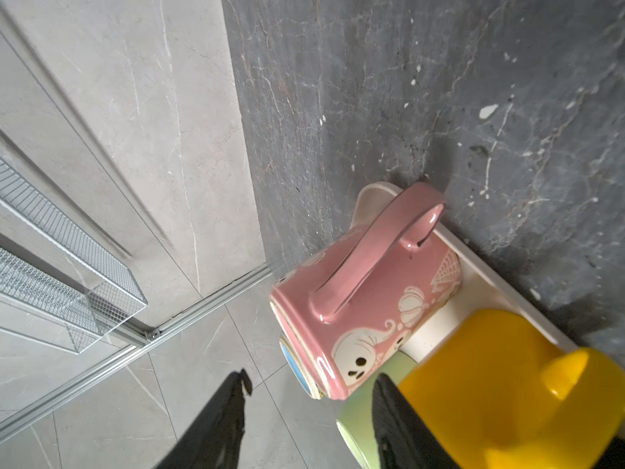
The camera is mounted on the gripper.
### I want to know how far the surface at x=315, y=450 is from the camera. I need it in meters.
0.693 metres

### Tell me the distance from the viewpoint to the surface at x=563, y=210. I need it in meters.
0.126 metres

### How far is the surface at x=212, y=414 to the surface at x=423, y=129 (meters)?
0.176 metres

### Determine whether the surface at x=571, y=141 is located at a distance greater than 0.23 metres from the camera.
no

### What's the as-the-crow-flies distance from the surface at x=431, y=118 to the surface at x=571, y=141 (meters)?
0.067 metres

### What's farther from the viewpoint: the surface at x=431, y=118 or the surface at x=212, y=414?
the surface at x=431, y=118

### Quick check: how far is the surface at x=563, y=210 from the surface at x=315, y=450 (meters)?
0.792 metres

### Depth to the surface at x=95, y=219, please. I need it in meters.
0.452 metres

